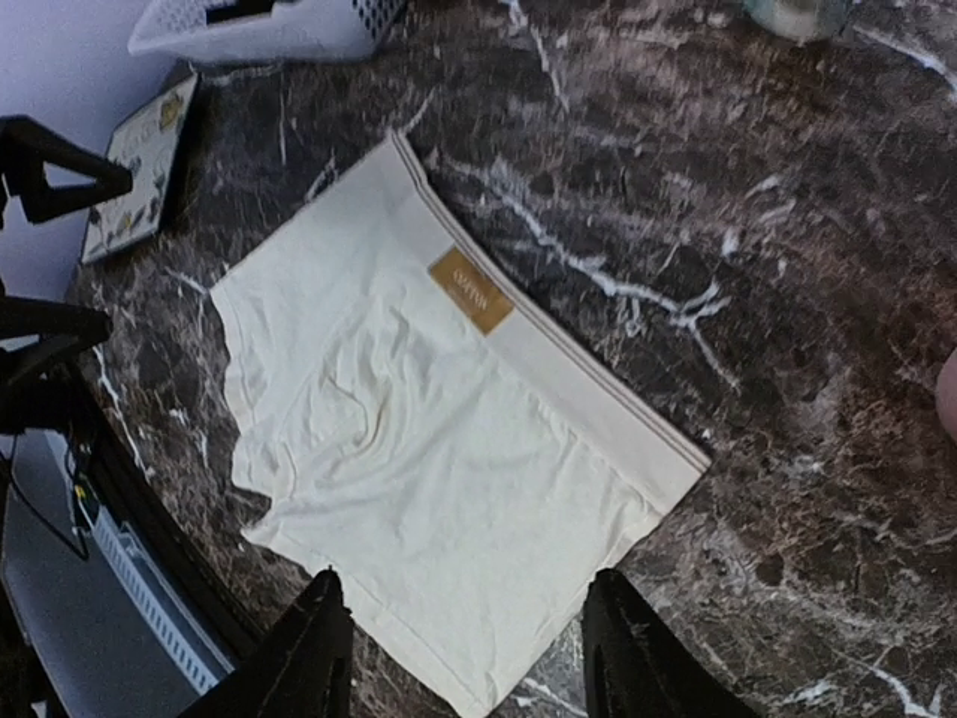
[request] Which direction on screen, down or up, brings the tan label to the cloth at [443, 452]?
[reply] down
[request] Is the tan label over 50 mm across?
[reply] no
